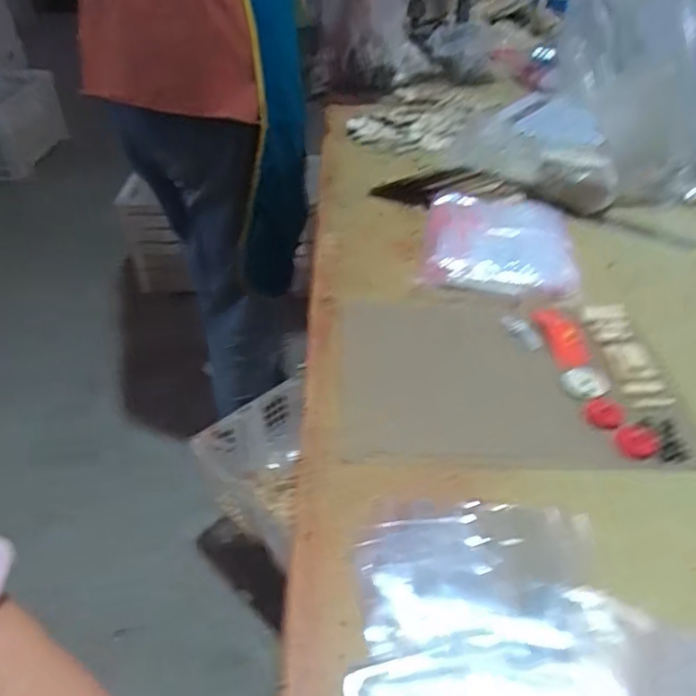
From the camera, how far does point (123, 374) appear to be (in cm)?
201.8

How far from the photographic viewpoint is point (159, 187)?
1057 mm

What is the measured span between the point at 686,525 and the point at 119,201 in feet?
7.062

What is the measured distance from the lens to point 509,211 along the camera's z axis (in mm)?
741

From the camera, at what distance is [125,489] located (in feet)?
4.744

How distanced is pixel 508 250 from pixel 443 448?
286 millimetres

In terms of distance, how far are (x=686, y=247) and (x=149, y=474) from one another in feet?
4.103

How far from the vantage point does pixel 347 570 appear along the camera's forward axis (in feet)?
1.220

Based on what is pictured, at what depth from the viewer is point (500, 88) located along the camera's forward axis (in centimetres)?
146.8

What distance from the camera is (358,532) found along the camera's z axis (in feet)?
1.297

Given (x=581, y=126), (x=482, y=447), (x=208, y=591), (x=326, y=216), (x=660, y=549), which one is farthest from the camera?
(x=208, y=591)

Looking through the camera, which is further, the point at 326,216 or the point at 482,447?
the point at 326,216

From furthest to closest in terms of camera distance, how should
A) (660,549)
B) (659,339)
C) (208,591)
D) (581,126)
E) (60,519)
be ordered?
(60,519), (208,591), (581,126), (659,339), (660,549)

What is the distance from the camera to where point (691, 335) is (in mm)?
547

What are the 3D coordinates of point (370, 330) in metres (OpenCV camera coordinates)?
(0.022, -0.017, 0.573)

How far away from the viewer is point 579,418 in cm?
48.5

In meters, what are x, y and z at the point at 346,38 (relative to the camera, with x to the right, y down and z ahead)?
(-0.003, -0.749, 1.436)

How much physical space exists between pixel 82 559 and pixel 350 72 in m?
1.334

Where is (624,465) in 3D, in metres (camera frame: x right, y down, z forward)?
(0.209, 0.088, 0.448)

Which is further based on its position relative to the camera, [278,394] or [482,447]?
[278,394]

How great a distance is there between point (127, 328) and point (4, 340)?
1.452 ft

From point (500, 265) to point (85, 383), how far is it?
178.9cm

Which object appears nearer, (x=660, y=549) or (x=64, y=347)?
(x=660, y=549)
